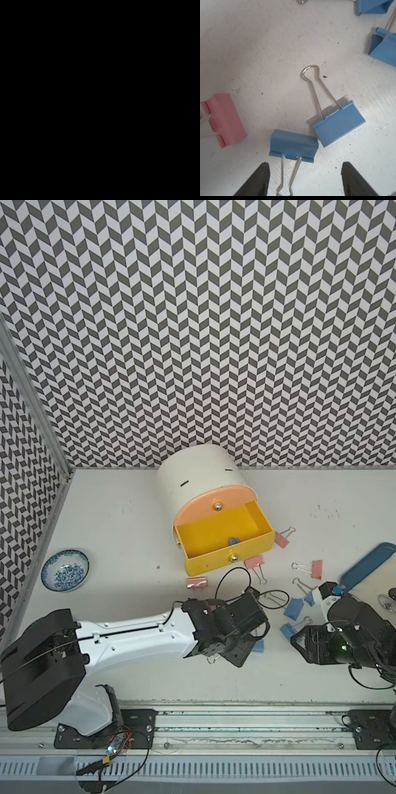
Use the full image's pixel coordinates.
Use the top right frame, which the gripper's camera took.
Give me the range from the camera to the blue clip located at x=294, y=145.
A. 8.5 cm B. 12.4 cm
B.
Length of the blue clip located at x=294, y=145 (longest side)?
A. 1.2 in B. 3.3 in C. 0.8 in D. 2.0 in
D.
